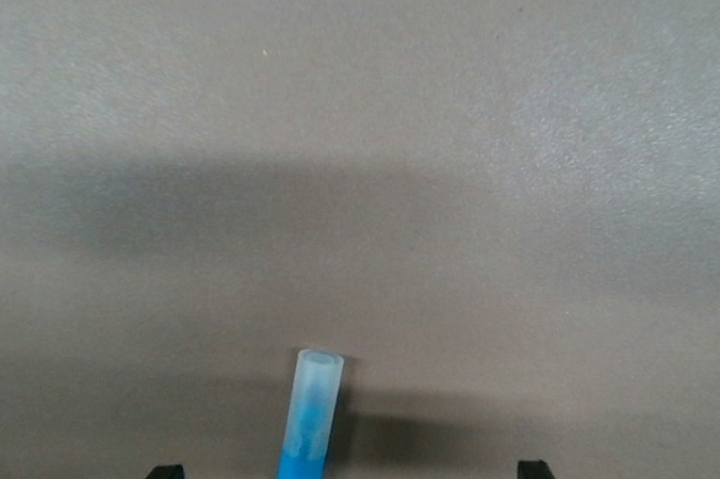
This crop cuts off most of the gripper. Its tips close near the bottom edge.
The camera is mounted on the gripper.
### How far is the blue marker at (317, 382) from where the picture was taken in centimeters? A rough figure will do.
Approximately 19 cm

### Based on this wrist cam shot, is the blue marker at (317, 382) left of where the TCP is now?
Yes

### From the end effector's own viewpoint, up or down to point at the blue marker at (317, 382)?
Up

